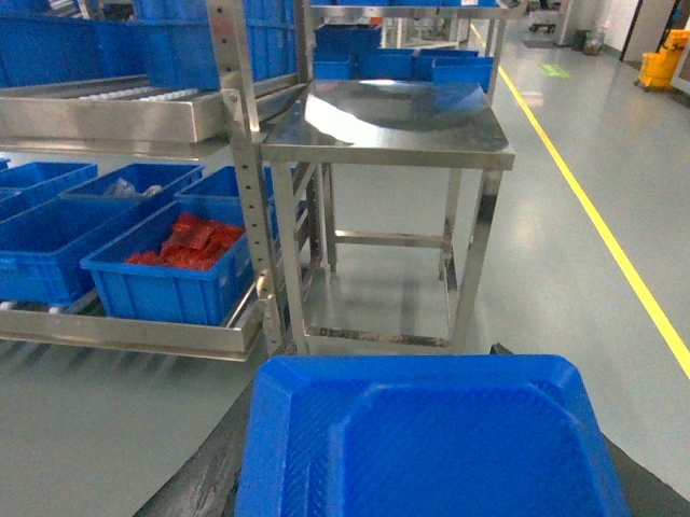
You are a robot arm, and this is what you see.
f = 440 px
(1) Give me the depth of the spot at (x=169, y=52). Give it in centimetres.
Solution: Approximately 117.2 centimetres.
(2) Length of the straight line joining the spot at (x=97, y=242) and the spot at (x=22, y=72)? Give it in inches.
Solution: Approximately 17.9 inches.
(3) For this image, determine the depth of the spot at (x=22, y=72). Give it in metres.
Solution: Approximately 0.988 metres.
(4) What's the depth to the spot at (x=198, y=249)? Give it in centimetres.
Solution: Approximately 132.6 centimetres.
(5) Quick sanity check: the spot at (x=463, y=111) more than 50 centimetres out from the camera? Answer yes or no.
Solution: Yes.
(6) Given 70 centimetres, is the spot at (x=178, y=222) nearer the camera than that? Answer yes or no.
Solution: No.
